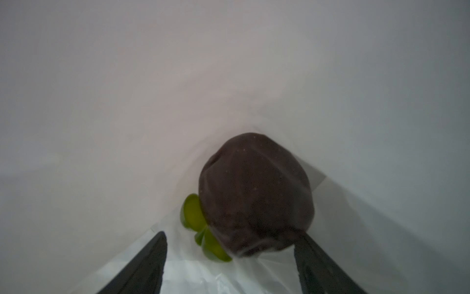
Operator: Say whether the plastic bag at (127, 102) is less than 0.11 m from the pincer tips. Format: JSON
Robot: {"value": false}
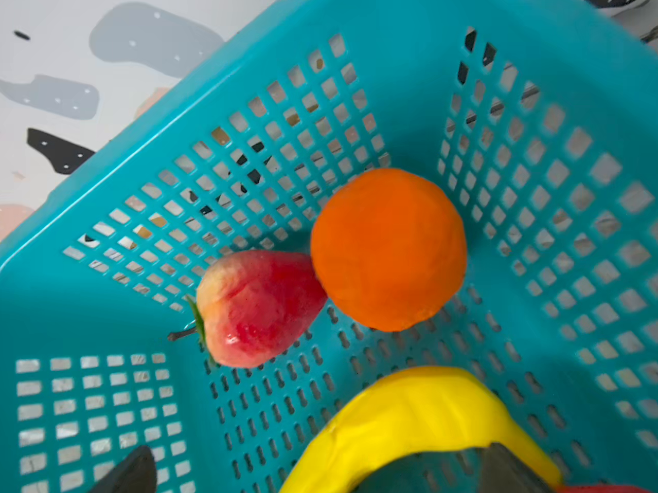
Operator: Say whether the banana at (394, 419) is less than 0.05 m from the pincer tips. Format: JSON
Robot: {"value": false}
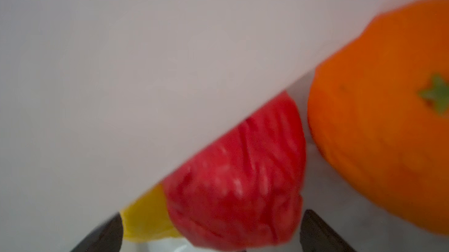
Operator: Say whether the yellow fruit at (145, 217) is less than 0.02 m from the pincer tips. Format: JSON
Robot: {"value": false}
